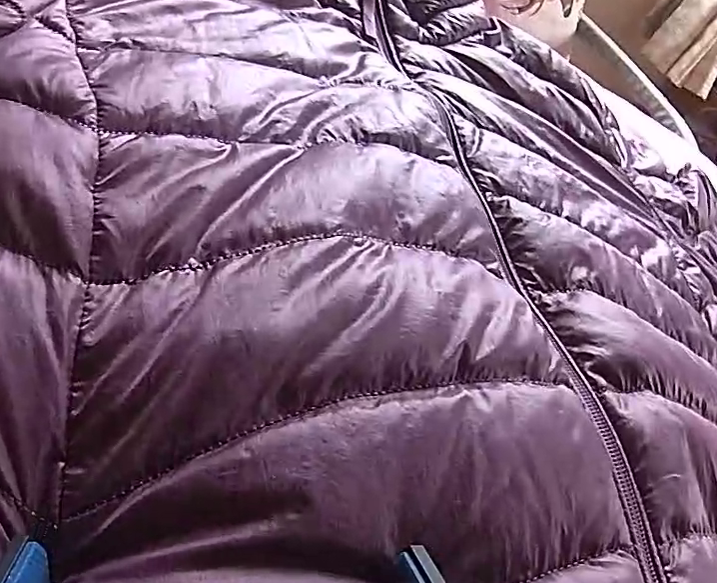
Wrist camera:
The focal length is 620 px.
The spot at pixel (184, 457) and the spot at pixel (620, 542): which is further from the camera?
the spot at pixel (620, 542)
Quick one: depth of the purple quilted puffer jacket @ (273, 255)? A rough figure will do.
15 centimeters
Please report the distance between the lens and the spot at pixel (498, 15). A rough figure will do.
103 centimeters
Roughly how far is the spot at pixel (403, 352) from the spot at pixel (620, 542) in the actual scene? A rough figure will do.
7 centimeters
